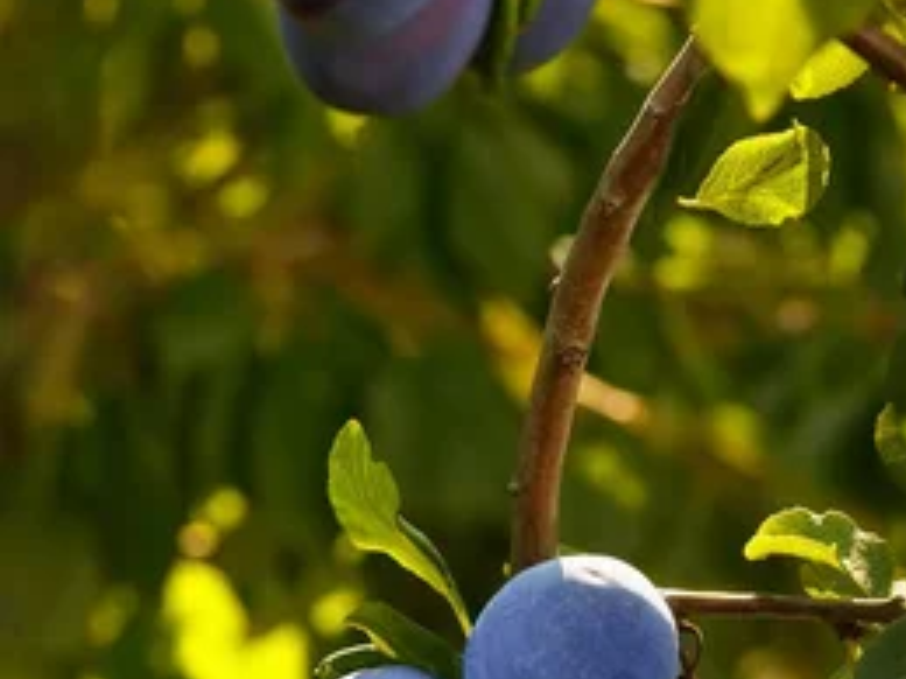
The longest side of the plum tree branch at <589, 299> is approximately 10.3 centimetres.
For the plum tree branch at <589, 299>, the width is 0.8 centimetres.
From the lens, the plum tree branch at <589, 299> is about 84.2 centimetres away.
